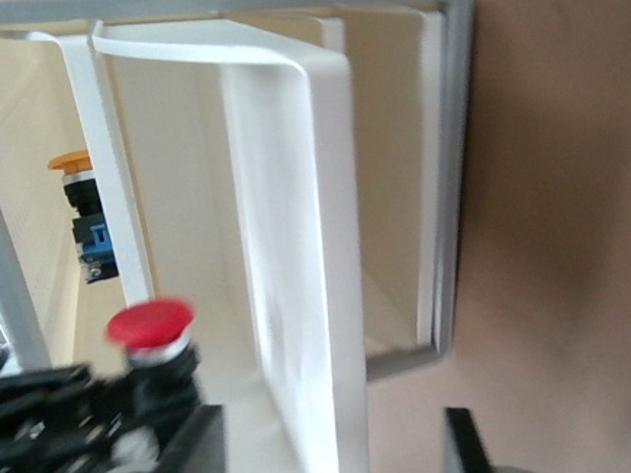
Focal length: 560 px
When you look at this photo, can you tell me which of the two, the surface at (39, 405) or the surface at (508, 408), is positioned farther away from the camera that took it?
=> The surface at (508, 408).
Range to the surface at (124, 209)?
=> ~12.3 inches.
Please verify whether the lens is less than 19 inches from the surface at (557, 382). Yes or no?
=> Yes.
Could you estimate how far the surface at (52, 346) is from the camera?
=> ~15.0 inches.
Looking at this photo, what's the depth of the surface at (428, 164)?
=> ~14.8 inches.
